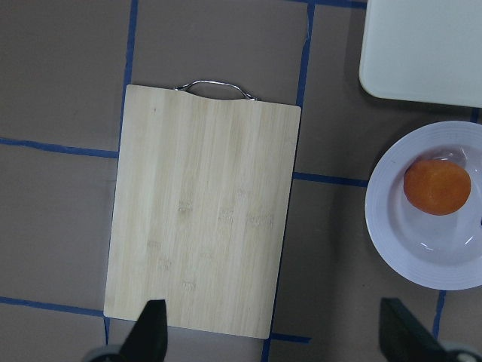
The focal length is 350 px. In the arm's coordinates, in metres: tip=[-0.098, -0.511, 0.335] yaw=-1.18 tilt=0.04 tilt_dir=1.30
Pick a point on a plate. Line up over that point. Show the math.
Plate: at (432, 250)
Going straight down, the gripper lands at: (259, 204)
Error right in the picture ≈ 0.242 m
Error up in the picture ≈ -0.068 m
Picture right, in the arm's axes = (cos(yaw), sin(yaw)) = (cos(-1.18), sin(-1.18)) = (0.381, -0.925)
Picture up, in the arm's axes = (-sin(yaw), cos(yaw)) = (0.925, 0.381)
Move = error right × picture right + error up × picture up = 0.242 × (0.381, -0.925) + (-0.068) × (0.925, 0.381) = (0.029, -0.250) m
Target = tip + move = (-0.098, -0.511) + (0.029, -0.250) = (-0.069, -0.761) m
Length of the move = √(0.029² + (-0.250)²) = 0.252 m
Lined up before moving (within 0.02 m)? 0.252 ≥ 0.02, so no
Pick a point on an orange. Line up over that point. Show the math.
Orange: at (435, 184)
Going straight down, the gripper lands at: (259, 204)
Error right in the picture ≈ 0.219 m
Error up in the picture ≈ 0.029 m
Picture right, in the arm's axes = (cos(yaw), sin(yaw)) = (cos(-1.18), sin(-1.18)) = (0.381, -0.925)
Picture up, in the arm's axes = (-sin(yaw), cos(yaw)) = (0.925, 0.381)
Move = error right × picture right + error up × picture up = 0.219 × (0.381, -0.925) + 0.029 × (0.925, 0.381) = (0.110, -0.192) m
Target = tip + move = (-0.098, -0.511) + (0.110, -0.192) = (0.012, -0.703) m
Length of the move = √(0.110² + (-0.192)²) = 0.221 m
Lined up before moving (within 0.02 m)? 0.221 ≥ 0.02, so no
